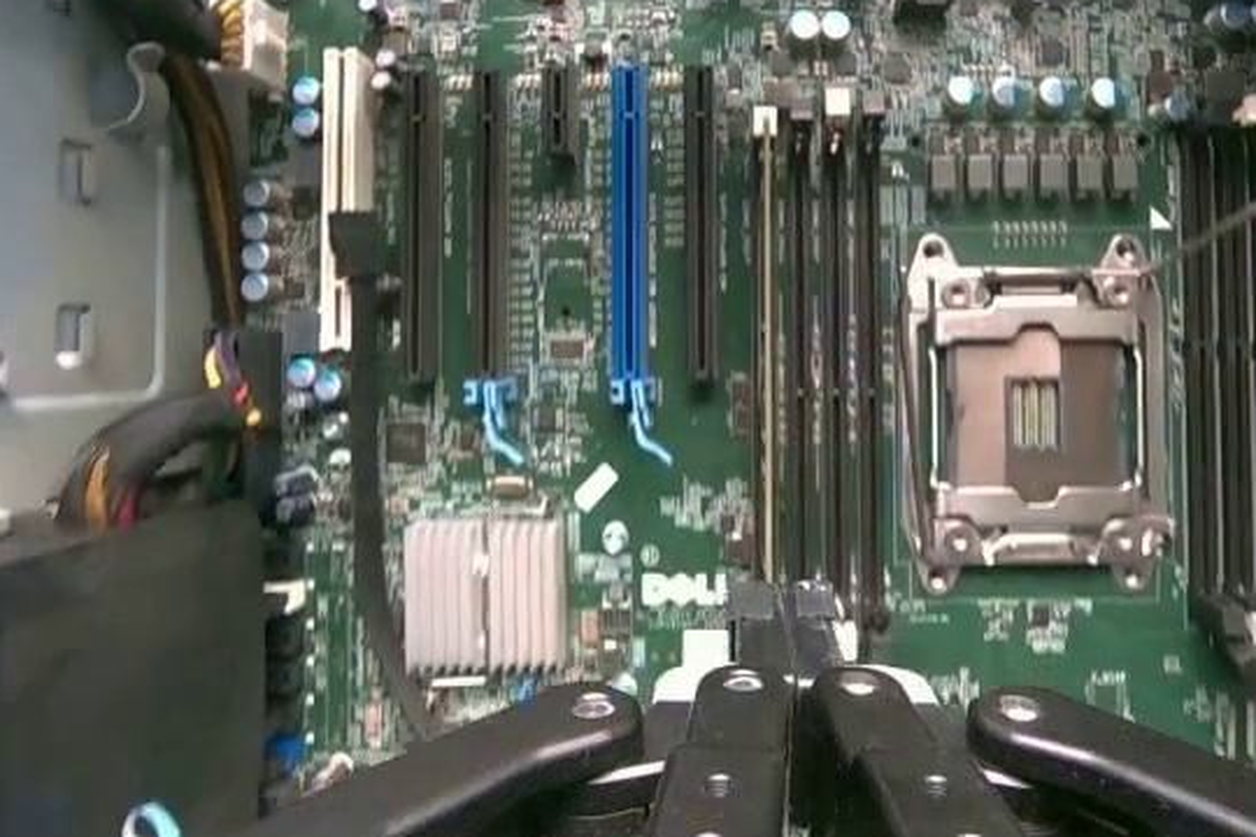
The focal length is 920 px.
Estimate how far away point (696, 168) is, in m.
0.26
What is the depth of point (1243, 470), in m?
0.26
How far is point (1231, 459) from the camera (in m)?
0.26
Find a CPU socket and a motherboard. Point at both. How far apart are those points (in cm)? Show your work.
CPU socket: pixel (1031, 366), depth ~ 26.2 cm
Motherboard: pixel (787, 284), depth ~ 26.4 cm
Offset across the image ~ 7.4 cm
Depth offset = 26.4 - 26.2 = 0.2 cm
Total distance = sqrt(offset across the image**2 + depth offset**2) = sqrt(7.4**2 + 0.2**2) = 7.4 cm
